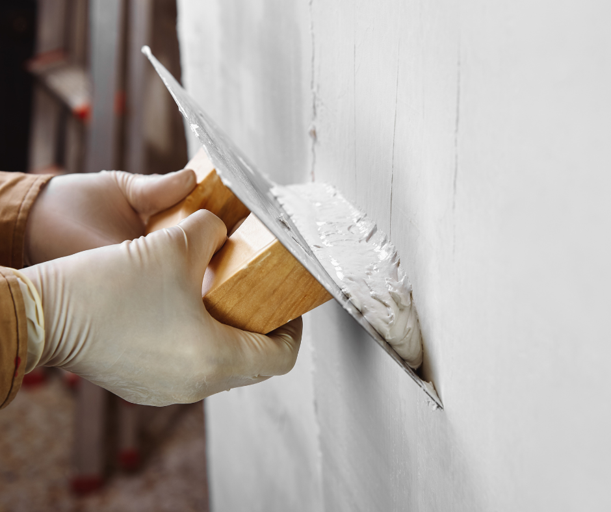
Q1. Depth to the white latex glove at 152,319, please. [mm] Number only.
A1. 458

